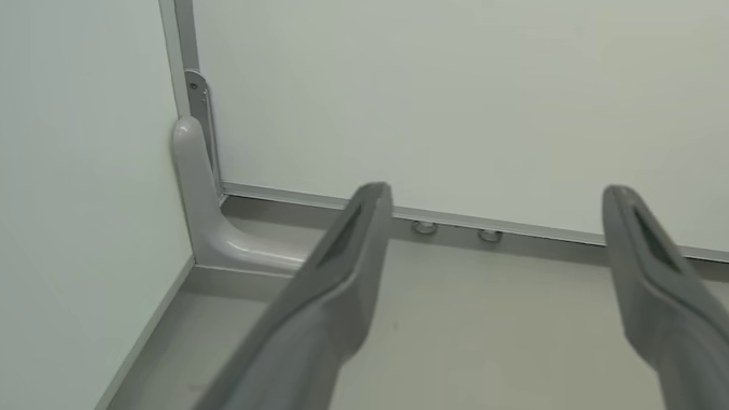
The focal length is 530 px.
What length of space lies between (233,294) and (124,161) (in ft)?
0.942

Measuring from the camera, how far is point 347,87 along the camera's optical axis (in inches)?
25.36

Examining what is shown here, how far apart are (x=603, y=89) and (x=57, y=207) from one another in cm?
54.3

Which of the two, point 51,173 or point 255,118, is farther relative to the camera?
point 255,118

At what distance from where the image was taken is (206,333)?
2.254ft

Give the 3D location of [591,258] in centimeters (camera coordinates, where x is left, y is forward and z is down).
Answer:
(-36.5, 79.7, 8.9)

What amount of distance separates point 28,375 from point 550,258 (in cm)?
64.6

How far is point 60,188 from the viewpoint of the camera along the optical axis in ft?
1.374

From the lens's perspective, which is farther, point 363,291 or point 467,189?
point 467,189

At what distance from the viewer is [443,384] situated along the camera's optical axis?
631mm

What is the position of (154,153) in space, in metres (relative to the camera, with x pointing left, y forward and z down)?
(0.191, 0.537, -0.050)

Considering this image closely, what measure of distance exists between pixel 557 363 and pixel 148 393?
1.550ft

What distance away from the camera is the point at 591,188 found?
26.42 inches

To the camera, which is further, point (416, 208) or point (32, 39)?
point (416, 208)

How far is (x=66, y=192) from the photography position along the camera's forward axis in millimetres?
426

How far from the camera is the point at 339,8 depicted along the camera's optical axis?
584 millimetres

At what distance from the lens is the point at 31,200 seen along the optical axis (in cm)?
39.3

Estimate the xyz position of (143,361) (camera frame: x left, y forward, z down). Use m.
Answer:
(0.241, 0.658, 0.174)

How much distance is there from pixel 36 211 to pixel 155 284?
205mm

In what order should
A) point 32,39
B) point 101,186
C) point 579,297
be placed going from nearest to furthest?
point 32,39 < point 101,186 < point 579,297

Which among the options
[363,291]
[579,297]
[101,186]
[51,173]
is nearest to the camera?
[363,291]

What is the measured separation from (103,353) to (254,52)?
13.59 inches

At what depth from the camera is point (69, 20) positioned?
39.0cm
